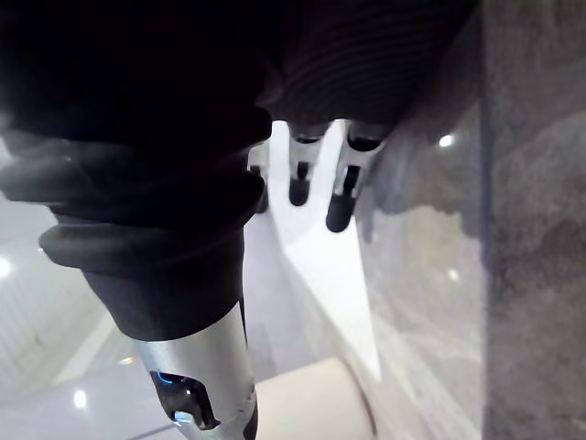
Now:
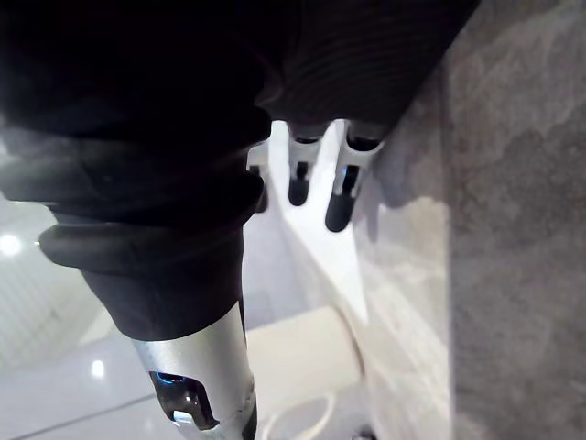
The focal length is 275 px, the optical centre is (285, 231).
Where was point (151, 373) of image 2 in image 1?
on the gripper
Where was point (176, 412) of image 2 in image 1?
on the gripper
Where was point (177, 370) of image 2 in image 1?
moved
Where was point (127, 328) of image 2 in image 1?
on the gripper
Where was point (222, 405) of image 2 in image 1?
moved
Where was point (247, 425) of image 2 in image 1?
on the gripper
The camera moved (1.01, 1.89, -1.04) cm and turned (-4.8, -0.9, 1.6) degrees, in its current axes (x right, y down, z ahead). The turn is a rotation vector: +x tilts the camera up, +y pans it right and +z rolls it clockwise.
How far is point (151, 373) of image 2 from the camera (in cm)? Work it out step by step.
Same point in image 1: it moves with the camera, so can't triangulate
Depth by eye ≈ 9.0 cm
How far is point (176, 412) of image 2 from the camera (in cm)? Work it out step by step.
Same point in image 1: it moves with the camera, so can't triangulate
Depth by eye ≈ 9.6 cm
